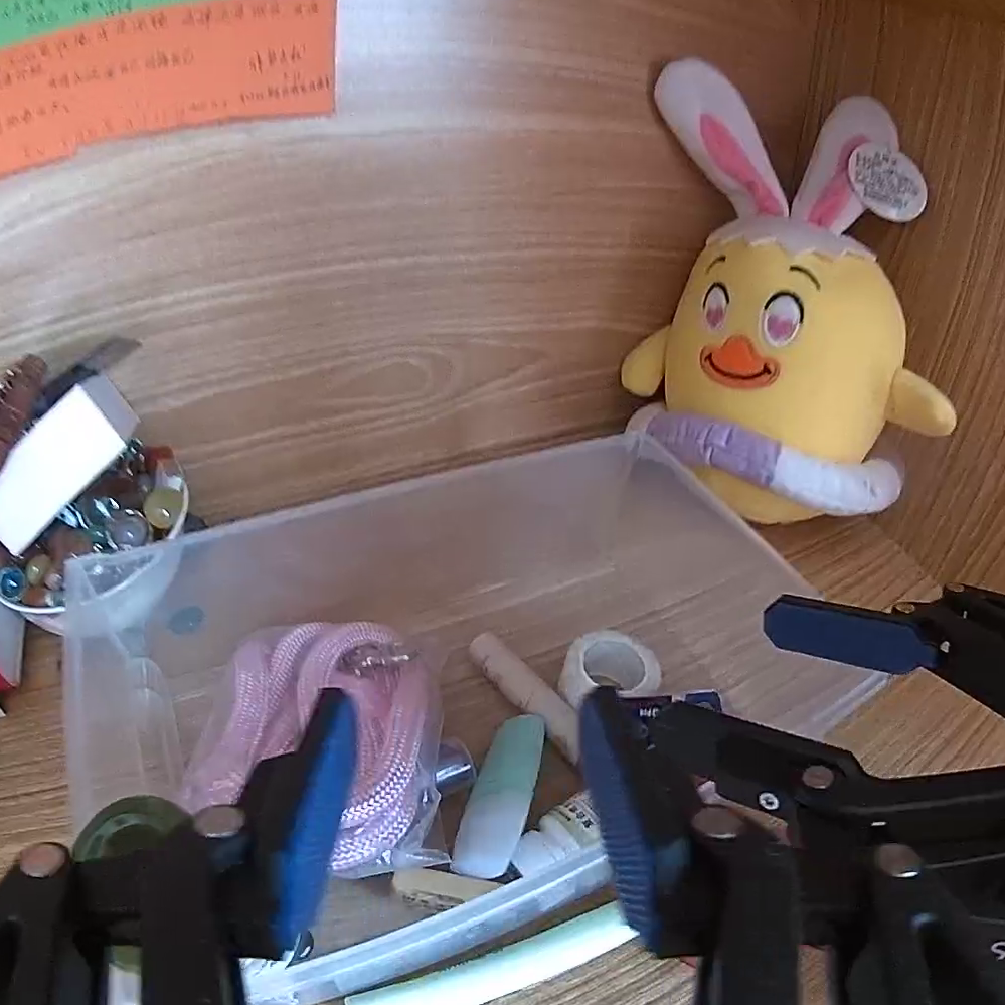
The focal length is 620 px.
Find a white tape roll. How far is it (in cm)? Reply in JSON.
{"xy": [613, 669], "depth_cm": 24.6}
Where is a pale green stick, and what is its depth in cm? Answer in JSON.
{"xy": [490, 975], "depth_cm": 16.1}
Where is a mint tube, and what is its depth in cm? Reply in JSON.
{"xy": [503, 795], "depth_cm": 19.8}
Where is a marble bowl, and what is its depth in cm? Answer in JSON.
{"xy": [109, 521], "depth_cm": 23.5}
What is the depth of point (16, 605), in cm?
20.6
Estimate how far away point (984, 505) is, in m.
0.279
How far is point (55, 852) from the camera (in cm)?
6.7
